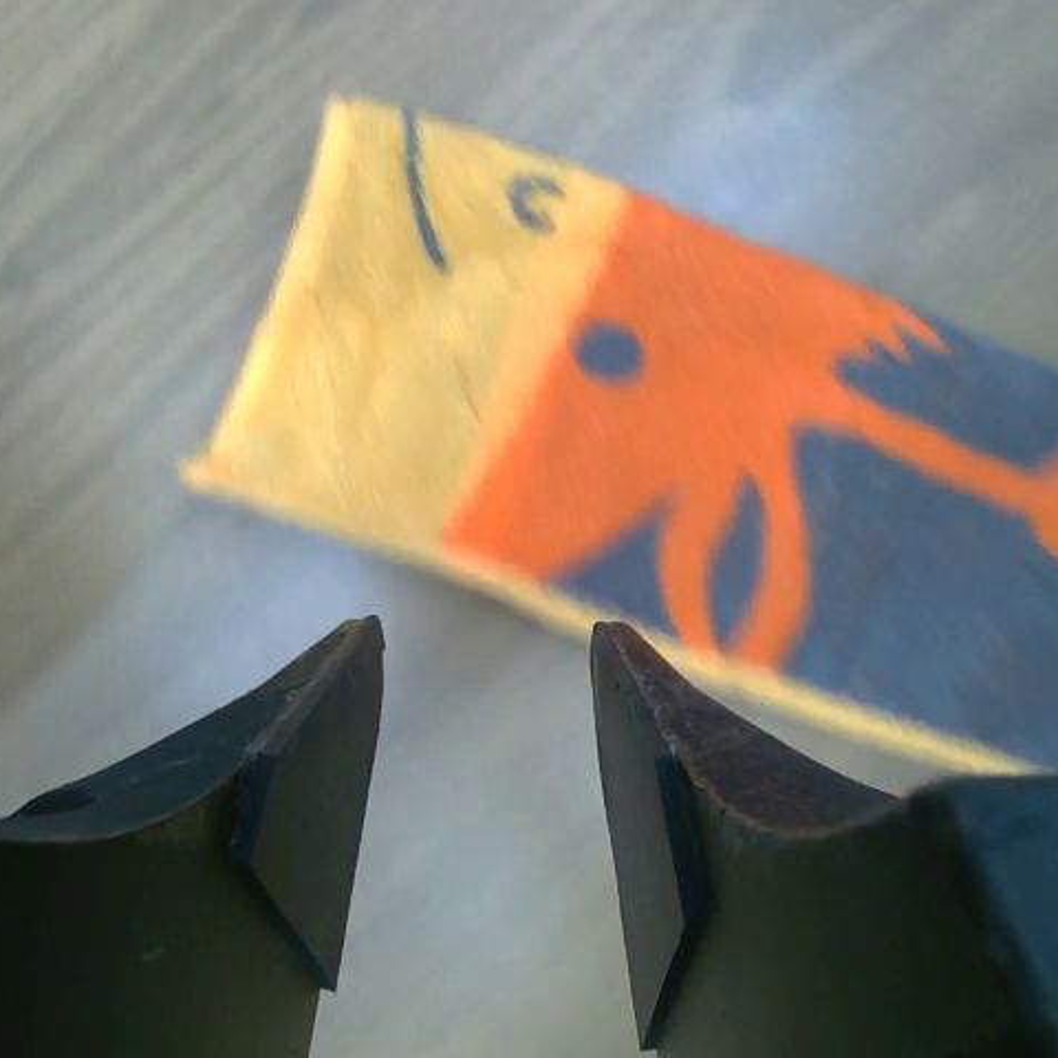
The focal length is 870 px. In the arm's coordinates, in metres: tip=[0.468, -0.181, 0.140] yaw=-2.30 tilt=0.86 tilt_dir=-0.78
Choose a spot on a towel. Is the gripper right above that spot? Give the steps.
Towel: at (525, 380)
Spot straight below the gripper: (482, 586)
Offset right in the picture ~ 0.014 m
Offset up in the picture ~ 0.061 m
Picture right, in the arm's axes = (cos(yaw), sin(yaw)) = (cos(-2.30), sin(-2.30)) = (-0.666, -0.746)
Picture up, in the arm's axes = (-sin(yaw), cos(yaw)) = (0.746, -0.666)
Move = offset right * picture right + offset up * picture up = 0.014 * (-0.666, -0.746) + 0.061 * (0.746, -0.666) = (0.036, -0.051) m
New position = tip + move = (0.468, -0.181) + (0.036, -0.051) = (0.504, -0.232) m
Length of the move = sqrt(0.036**2 + (-0.051)**2) = 0.062 m
Lined up (within 0.02 m)? 0.062 >= 0.02, so no
